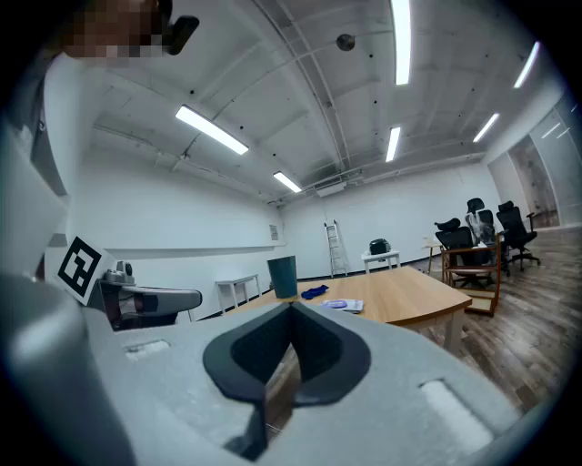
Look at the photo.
**Identify the one closer to the camera: pixel (339, 172) or the pack seen at (342, 306).**
The pack seen at (342, 306).

**how far apart the pack seen at (342, 306) and pixel (196, 283)
Answer in m.**
2.68 m.

**Camera-to-pixel (373, 217) range (m)?**
3.84 m.

**For this photo, is pixel (219, 254) or pixel (282, 212) closer to the camera?**
Pixel (219, 254).

**Is pixel (196, 283) or pixel (362, 227) the nearer one?**
Pixel (196, 283).

